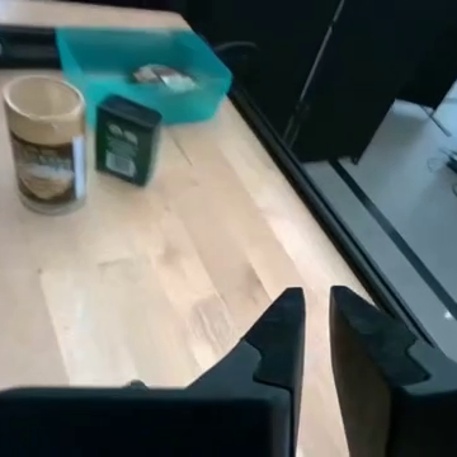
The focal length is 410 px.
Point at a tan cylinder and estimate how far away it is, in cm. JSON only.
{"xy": [42, 100], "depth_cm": 33.6}
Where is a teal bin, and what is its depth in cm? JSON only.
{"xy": [102, 52], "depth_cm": 52.8}
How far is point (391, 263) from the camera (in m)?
1.756
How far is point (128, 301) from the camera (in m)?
0.355
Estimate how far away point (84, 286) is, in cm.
35.0
